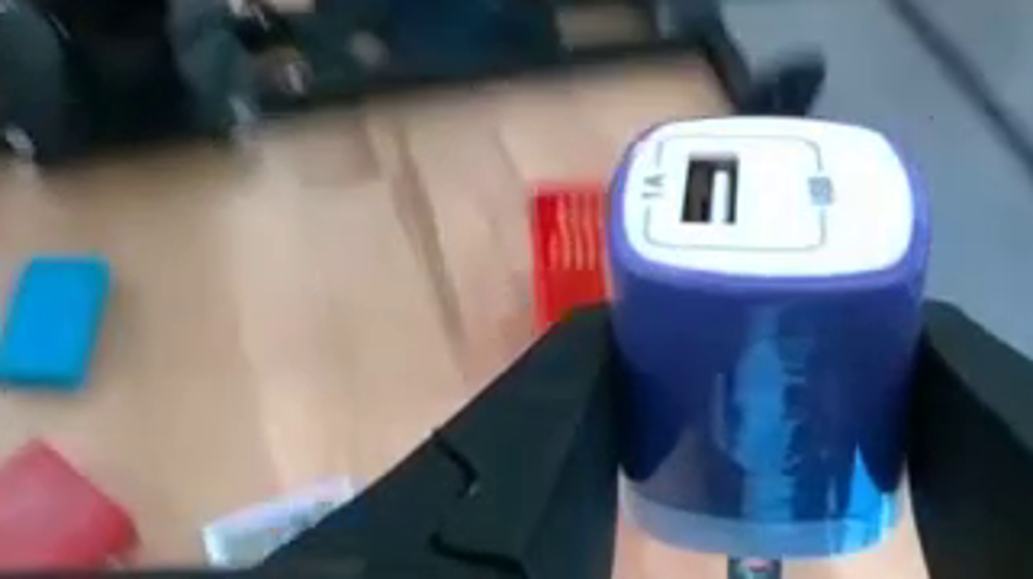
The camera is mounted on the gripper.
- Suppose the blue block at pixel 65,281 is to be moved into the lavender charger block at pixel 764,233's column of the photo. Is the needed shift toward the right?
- yes
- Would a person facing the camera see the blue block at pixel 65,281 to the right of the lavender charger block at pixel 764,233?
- yes
